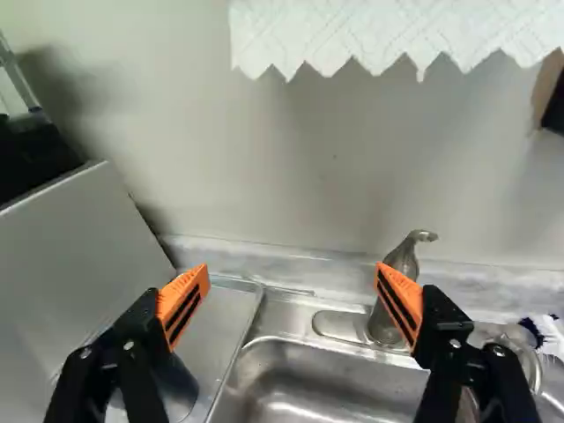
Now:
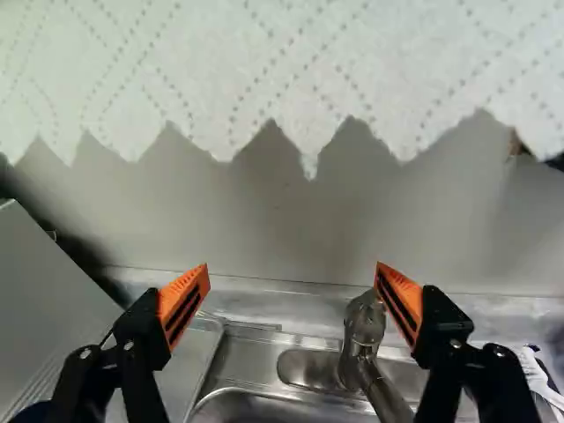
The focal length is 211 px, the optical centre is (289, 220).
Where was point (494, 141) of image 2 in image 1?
[515, 118]
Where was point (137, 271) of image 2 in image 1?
[193, 239]
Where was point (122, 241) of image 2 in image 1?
[182, 210]
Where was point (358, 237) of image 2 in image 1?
[391, 206]
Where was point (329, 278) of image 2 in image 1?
[361, 248]
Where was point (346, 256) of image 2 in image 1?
[379, 225]
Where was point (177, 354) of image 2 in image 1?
[222, 309]
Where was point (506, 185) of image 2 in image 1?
[526, 158]
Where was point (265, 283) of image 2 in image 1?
[302, 251]
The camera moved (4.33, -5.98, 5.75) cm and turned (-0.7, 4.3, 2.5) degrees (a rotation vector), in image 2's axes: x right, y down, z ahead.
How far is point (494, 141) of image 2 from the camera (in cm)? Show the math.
Same point in image 1: (515, 118)
Lens distortion: too large to triangulate
Depth: about 21.1 cm
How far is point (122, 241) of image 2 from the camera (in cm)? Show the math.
Same point in image 1: (182, 210)
Lens distortion: small
Without the rotation = (182, 210) rotated by (0.7, -4.3, -2.5) degrees = (161, 212)
Disparity in x = 161 - 122 = 39 px
Pixels from centre = 161 - 289 = -128 px
Depth = (focal length * move right - pixels from centre * move ahead) / disparity = (211 * 4.33 - (-128) * 5.75) / 39 = (913.63 - (-736)) / 39 = 1649.63 / 39 = 42.3 cm
